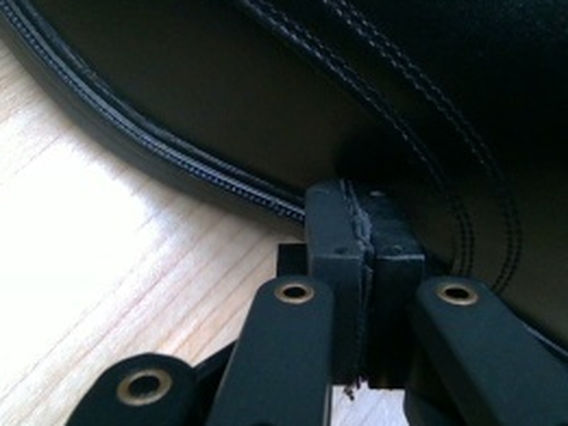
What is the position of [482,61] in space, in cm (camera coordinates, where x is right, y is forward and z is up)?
(3.2, 7.4, 2.4)

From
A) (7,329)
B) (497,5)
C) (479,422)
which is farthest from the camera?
(7,329)

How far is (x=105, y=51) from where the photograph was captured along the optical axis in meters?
0.10

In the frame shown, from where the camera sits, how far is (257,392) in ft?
0.18

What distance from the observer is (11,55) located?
126 mm

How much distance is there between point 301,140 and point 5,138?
3.02 inches

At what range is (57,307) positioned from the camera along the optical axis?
111 mm

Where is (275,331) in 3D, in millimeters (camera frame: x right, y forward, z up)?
(-1, 66, -16)

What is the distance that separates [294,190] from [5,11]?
0.07 m

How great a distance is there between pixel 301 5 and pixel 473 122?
0.116ft

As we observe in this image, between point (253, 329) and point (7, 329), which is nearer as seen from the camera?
point (253, 329)

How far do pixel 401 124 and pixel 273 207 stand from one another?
0.04m

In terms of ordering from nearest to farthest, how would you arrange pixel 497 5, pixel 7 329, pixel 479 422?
pixel 479 422 → pixel 497 5 → pixel 7 329

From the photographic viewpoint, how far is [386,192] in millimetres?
98

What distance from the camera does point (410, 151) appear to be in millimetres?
88

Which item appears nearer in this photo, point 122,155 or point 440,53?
point 440,53

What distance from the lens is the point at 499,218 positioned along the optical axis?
89mm

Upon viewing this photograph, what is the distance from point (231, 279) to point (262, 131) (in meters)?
0.05

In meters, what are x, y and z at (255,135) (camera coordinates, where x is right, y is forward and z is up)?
(-0.006, 0.100, 0.016)

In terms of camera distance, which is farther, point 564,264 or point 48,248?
point 48,248

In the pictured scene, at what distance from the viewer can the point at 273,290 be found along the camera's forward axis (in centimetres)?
7.5

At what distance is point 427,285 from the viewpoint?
3.02 inches

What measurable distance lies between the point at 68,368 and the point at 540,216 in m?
0.10
